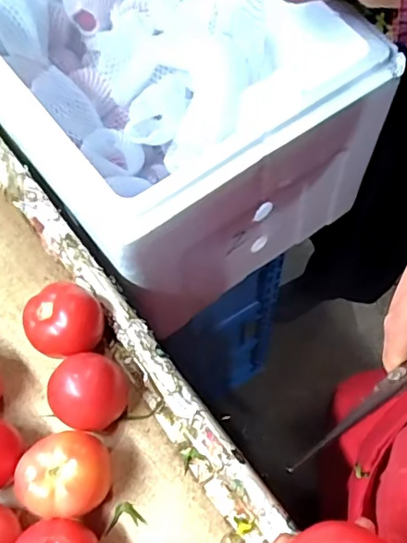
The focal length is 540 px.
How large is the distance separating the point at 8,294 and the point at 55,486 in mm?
211

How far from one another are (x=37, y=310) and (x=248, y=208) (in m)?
0.24

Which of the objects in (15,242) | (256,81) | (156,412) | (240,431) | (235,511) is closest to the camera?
(235,511)

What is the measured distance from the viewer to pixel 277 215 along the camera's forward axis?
0.67 meters

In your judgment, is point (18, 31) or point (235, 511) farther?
point (18, 31)

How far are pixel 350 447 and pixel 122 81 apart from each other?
0.57 m

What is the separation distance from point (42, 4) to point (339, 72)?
44.2 cm

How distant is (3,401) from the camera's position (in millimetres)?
490

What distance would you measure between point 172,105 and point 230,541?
0.53 metres

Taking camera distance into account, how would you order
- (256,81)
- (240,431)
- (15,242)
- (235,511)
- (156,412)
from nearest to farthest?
(235,511), (156,412), (15,242), (256,81), (240,431)

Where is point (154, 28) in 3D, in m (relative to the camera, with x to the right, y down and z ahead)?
(-0.056, -0.303, 0.800)

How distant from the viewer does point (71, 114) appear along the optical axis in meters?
0.77

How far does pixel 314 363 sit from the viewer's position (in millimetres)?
1351

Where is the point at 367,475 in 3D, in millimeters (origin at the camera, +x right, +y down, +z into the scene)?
(144, 178, 435)

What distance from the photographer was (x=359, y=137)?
0.64m

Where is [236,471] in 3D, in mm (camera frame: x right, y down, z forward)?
(28, 168, 426)

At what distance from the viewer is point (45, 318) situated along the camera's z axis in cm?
47.5

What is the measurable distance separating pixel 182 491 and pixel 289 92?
463 mm

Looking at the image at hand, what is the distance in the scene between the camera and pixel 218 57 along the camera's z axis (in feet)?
2.44

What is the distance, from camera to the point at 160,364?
47.8 cm

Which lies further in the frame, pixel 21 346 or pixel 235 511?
pixel 21 346

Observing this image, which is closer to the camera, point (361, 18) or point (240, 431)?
point (361, 18)

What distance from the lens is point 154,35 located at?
31.43 inches
